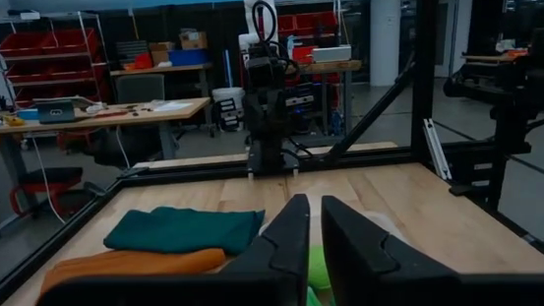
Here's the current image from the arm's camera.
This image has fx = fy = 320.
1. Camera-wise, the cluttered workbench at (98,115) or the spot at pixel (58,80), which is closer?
The cluttered workbench at (98,115)
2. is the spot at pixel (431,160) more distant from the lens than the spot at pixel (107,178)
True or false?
False
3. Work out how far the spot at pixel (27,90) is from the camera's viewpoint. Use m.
3.95m
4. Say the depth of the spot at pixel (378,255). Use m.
0.06m
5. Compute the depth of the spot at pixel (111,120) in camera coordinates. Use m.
2.15m
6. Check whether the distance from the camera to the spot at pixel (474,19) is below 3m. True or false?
False
